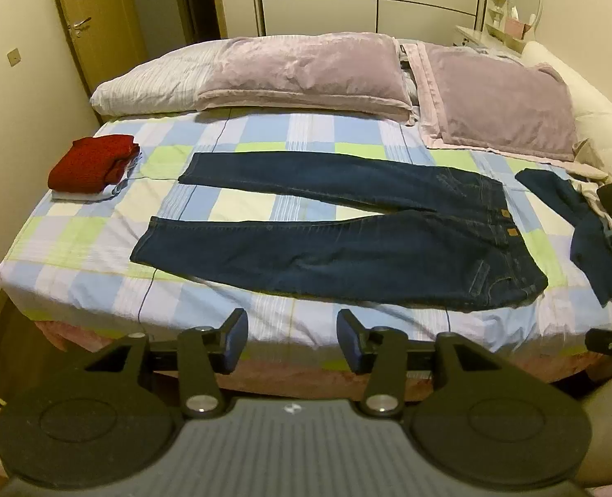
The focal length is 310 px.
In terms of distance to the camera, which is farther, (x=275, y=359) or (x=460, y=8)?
(x=460, y=8)

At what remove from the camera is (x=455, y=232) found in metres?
0.611

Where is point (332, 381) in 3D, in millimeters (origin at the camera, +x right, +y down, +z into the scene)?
(57, 280, 609)

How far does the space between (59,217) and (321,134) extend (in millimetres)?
847

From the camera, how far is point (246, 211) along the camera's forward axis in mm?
710

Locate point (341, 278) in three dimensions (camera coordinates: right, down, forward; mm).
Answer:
(65, 55, 558)

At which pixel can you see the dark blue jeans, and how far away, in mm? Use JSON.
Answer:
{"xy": [340, 242], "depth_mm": 609}

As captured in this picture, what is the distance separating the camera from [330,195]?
71.7 cm

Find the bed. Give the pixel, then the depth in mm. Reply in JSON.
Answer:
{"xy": [73, 283], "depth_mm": 562}

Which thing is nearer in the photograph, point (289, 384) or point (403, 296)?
point (403, 296)

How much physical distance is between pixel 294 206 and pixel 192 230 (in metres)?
0.241

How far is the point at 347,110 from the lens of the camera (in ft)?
3.213

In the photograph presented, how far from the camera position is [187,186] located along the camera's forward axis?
77.5 centimetres

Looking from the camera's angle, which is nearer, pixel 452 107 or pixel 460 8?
pixel 452 107

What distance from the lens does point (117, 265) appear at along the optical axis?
0.594 m

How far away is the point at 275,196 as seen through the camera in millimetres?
738

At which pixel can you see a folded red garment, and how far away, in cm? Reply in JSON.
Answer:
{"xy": [93, 168], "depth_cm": 71.5}

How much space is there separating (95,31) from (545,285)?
2.570m

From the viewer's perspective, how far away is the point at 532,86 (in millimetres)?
835

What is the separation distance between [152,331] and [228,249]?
0.232 metres
